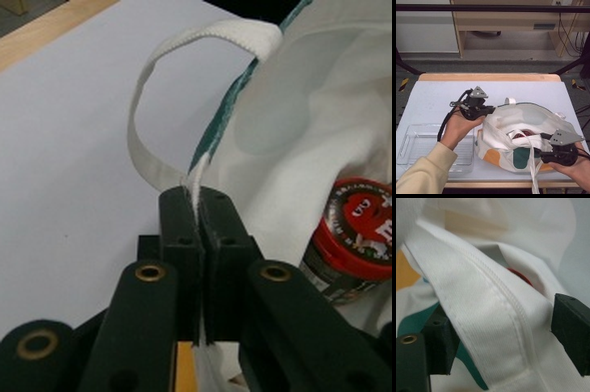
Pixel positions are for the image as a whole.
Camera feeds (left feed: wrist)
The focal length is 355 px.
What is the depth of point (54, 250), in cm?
27.2
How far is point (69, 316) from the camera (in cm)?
24.6
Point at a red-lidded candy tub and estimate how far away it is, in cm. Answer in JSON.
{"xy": [368, 235], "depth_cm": 20.5}
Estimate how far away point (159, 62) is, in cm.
40.4
